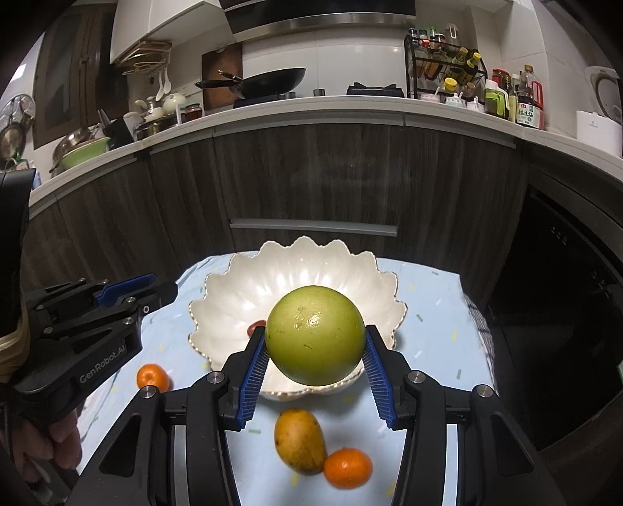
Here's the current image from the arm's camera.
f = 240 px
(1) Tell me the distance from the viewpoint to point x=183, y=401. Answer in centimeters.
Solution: approximately 6.6 centimeters
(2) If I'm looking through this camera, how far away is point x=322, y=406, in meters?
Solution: approximately 0.243 meters
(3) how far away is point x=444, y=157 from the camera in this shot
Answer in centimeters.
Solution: approximately 54.1 centimeters
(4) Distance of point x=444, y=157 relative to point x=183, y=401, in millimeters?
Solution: approximately 713 millimeters
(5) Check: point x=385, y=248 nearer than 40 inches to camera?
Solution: yes
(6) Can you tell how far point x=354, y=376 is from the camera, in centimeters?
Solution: approximately 20.6 centimeters
